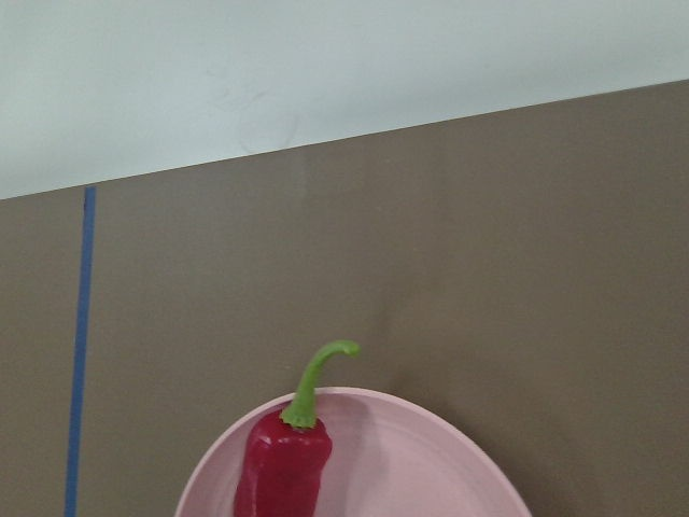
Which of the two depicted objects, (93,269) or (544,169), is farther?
(93,269)

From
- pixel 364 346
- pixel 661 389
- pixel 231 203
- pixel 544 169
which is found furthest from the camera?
pixel 231 203

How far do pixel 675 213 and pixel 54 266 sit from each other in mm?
394

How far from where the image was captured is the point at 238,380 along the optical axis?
0.994 ft

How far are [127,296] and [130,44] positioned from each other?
0.304 meters

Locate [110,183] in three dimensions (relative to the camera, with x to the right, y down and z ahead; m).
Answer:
(-0.168, -0.055, 0.358)

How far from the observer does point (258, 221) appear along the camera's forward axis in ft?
1.021

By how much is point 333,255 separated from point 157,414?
0.508ft

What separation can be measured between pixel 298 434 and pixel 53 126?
1.528ft

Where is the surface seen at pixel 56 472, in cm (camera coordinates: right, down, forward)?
(-19.9, 14.6, 34.4)

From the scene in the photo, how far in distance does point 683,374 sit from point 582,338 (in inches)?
1.70

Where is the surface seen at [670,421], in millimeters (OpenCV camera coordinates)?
(146, 72, 223)

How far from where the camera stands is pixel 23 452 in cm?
35.7

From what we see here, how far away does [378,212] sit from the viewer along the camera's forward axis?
284 mm

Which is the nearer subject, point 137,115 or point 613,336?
point 613,336

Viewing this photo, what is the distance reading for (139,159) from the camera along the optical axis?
0.479 m

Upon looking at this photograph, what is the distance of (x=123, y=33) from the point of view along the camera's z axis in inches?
20.20

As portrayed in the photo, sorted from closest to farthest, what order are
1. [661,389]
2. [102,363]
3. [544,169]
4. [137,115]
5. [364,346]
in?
1. [661,389]
2. [544,169]
3. [364,346]
4. [102,363]
5. [137,115]

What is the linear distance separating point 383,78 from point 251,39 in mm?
143

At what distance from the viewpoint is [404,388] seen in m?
0.266

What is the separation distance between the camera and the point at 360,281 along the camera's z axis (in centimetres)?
28.3

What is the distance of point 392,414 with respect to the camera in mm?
249

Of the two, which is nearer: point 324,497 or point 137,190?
point 324,497
